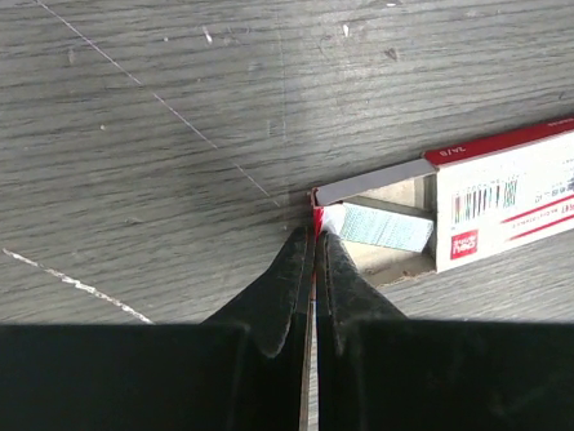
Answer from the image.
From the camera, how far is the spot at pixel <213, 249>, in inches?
5.8 in.
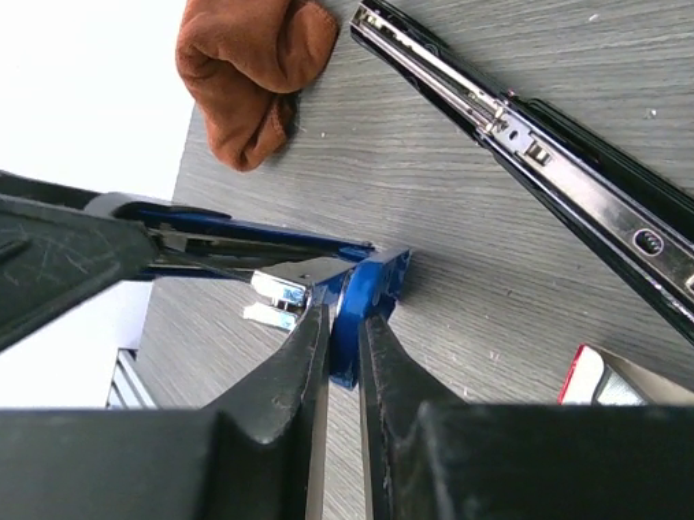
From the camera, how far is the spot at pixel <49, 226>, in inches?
6.3 in.
